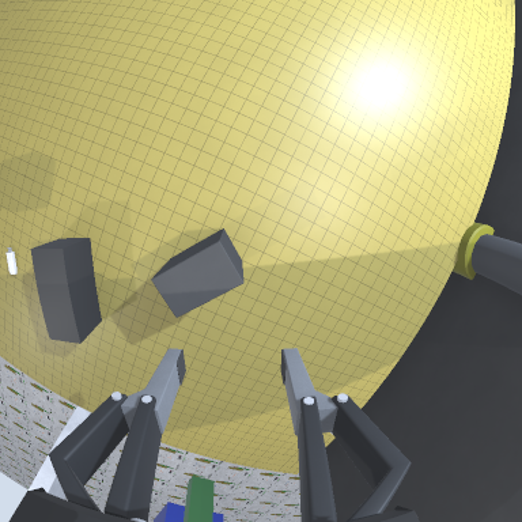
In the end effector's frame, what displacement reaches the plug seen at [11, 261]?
To land the fingertips on the plug seen at [11, 261], translate the gripper 33.5 cm to the left, 2.5 cm up and 15.3 cm forward.
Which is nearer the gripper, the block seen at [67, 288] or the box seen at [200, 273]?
When the box seen at [200, 273] and the block seen at [67, 288] are compared by distance to the fingertips, the closer is the box.
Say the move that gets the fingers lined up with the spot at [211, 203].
For a straight-on approach to the spot at [211, 203], shift the end effector 3.1 cm to the left and 8.8 cm up.
